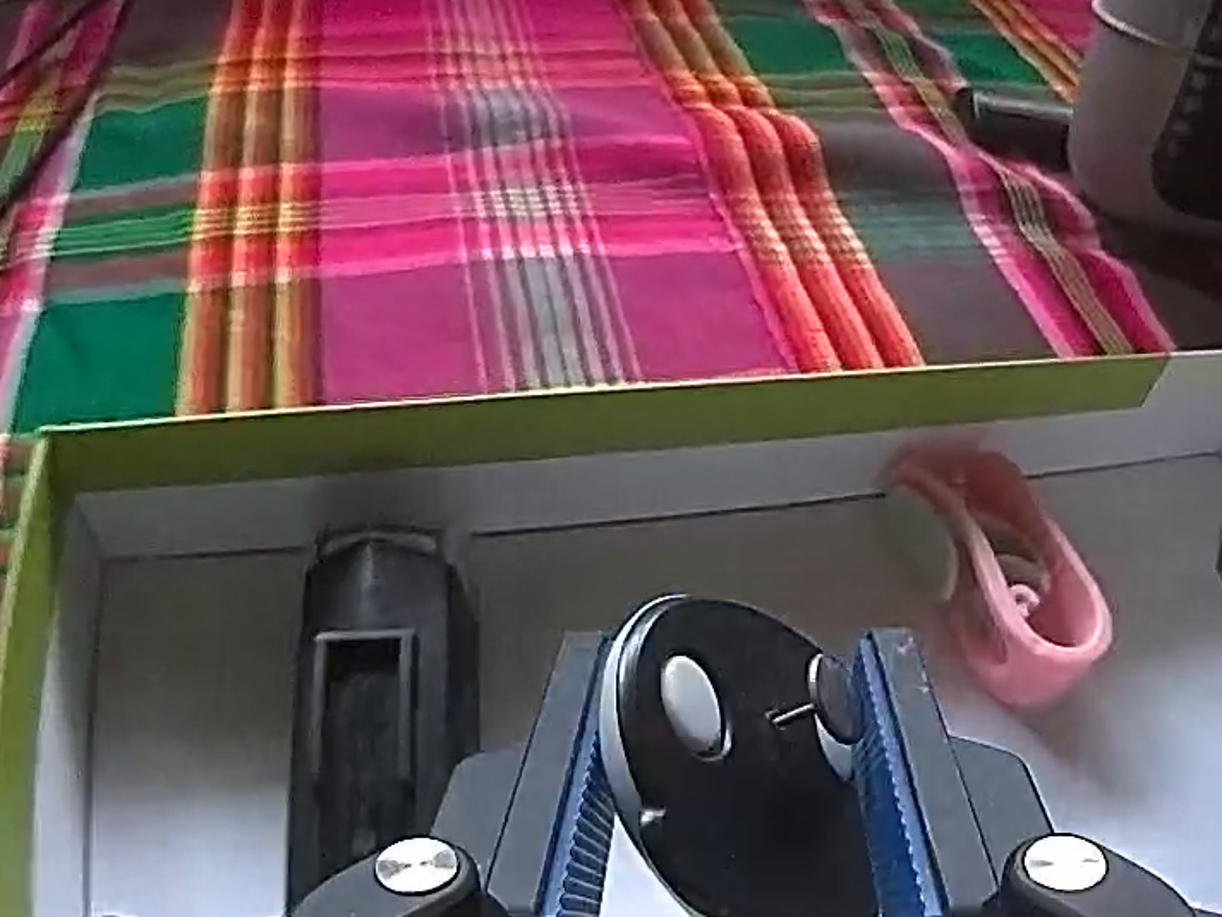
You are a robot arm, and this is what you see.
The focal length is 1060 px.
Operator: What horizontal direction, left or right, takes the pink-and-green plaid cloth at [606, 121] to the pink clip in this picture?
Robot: right
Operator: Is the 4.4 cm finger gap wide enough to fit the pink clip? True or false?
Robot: true
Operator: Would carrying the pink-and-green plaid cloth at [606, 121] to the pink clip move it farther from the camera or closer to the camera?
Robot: closer
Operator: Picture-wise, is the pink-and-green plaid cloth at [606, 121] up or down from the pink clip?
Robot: up
